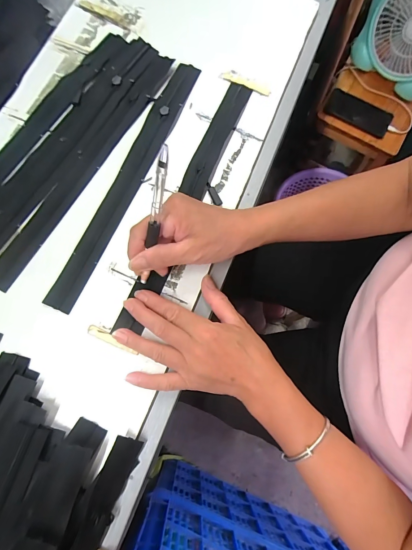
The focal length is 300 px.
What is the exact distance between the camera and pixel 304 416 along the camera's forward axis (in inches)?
11.15

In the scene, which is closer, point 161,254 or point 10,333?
point 161,254

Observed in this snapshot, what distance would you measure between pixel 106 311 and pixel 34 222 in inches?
5.29

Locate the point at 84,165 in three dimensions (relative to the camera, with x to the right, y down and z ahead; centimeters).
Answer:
(-14.5, -12.9, 36.8)

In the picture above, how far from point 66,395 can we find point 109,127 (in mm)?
316

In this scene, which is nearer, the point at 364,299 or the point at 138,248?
the point at 138,248

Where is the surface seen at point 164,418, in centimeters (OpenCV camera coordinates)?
(-4.3, 15.1, 29.6)

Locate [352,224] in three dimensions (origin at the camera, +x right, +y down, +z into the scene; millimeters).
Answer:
(164, -54, 339)

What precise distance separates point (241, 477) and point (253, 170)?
0.950 metres

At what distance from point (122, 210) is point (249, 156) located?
170mm

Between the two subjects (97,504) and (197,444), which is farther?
(197,444)

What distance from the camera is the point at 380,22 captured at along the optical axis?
74.6 centimetres

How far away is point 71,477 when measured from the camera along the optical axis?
0.254m

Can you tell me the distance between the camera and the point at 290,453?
11.19 inches

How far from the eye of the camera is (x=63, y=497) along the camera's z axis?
24.3cm

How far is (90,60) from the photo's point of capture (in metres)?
0.403

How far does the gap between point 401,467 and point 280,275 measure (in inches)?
12.38

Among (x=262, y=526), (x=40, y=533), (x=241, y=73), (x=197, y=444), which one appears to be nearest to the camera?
(x=40, y=533)

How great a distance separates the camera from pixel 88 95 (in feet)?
1.295

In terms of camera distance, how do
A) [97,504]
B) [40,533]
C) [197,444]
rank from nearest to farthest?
[40,533], [97,504], [197,444]

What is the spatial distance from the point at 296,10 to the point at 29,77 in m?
0.387

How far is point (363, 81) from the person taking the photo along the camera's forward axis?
82.0 cm

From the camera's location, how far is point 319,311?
19.93 inches
